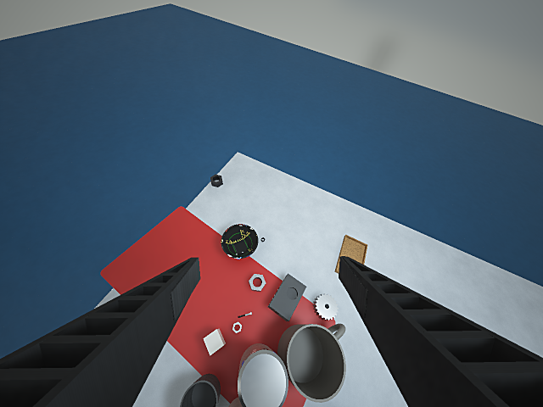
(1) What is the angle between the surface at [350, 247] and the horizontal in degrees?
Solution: 0
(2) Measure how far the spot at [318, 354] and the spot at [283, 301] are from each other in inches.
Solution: 4.5
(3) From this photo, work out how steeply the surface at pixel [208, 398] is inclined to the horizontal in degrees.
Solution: 0
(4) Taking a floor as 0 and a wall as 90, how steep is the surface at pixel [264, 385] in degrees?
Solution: 0
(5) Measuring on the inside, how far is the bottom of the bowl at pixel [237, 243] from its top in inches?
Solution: 1.3
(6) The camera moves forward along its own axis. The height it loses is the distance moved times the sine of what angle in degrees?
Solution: 56
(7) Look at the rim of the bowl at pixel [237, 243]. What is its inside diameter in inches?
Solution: 3.1
